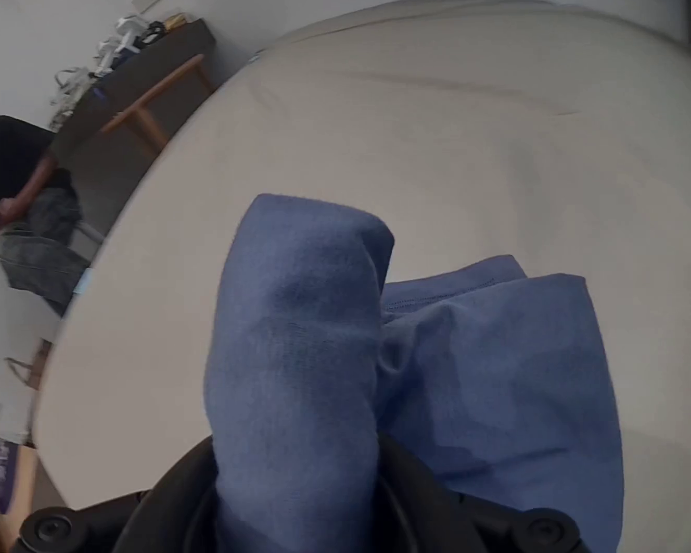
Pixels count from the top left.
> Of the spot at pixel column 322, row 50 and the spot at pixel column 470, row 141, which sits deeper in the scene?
The spot at pixel column 322, row 50
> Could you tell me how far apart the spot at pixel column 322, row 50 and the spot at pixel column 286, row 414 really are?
79.3 centimetres
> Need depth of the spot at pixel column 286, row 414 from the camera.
6.6 centimetres
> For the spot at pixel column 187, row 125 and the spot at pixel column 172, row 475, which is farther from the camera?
The spot at pixel column 187, row 125
